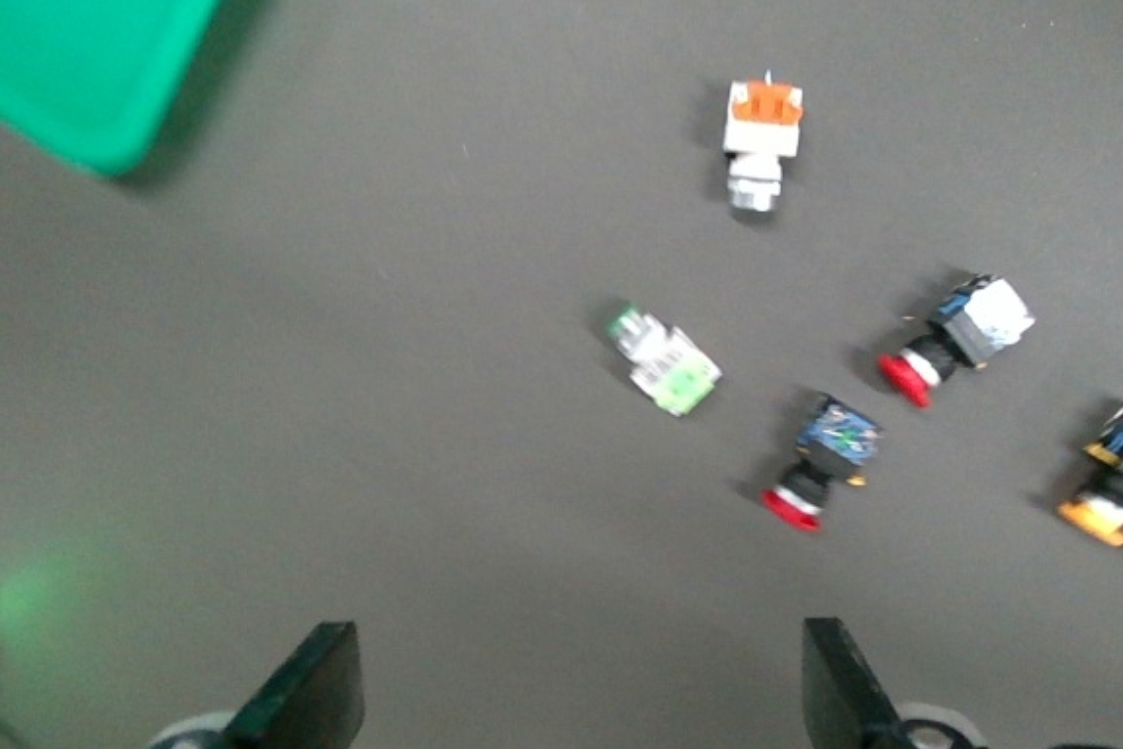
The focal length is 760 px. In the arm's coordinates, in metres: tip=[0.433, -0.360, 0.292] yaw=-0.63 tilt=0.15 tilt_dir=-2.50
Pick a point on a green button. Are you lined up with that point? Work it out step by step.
Green button: at (666, 362)
Going straight down, the gripper lands at: (634, 383)
Gap right in the picture ~ 0.018 m
Gap up in the picture ~ 0.013 m
Picture right, in the arm's axes = (cos(yaw), sin(yaw)) = (cos(-0.63), sin(-0.63)) = (0.808, -0.589)
Picture up, in the arm's axes = (-sin(yaw), cos(yaw)) = (0.589, 0.808)
Move = gap right * picture right + gap up * picture up = 0.018 * (0.808, -0.589) + 0.013 * (0.589, 0.808) = (0.022, 0.000) m
Goal = tip + move = (0.433, -0.360) + (0.022, 0.000) = (0.455, -0.360) m
Length of the move = sqrt(0.022**2 + 0.000**2) = 0.022 m
Lined up (within 0.02 m)? 0.022 >= 0.02, so no
